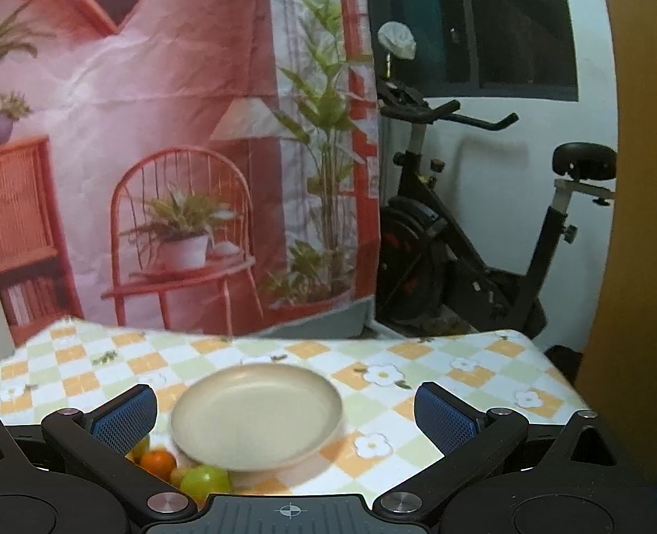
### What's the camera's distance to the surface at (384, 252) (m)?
1.532m

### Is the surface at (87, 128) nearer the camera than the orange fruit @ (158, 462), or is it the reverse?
the orange fruit @ (158, 462)

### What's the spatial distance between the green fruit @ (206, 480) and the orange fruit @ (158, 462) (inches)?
2.6in

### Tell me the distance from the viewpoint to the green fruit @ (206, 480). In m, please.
0.290m

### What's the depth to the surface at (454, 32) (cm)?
152.1cm

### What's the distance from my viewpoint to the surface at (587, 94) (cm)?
102.6cm

